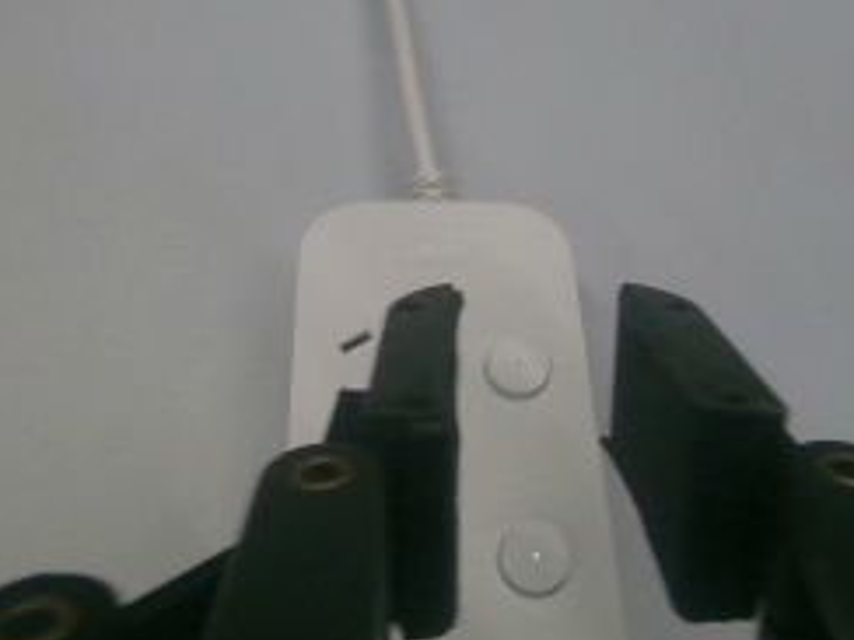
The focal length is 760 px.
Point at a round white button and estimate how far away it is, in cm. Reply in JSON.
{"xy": [533, 557], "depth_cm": 15.2}
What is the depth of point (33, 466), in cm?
18.4
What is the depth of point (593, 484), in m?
0.16
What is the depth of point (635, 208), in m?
0.24
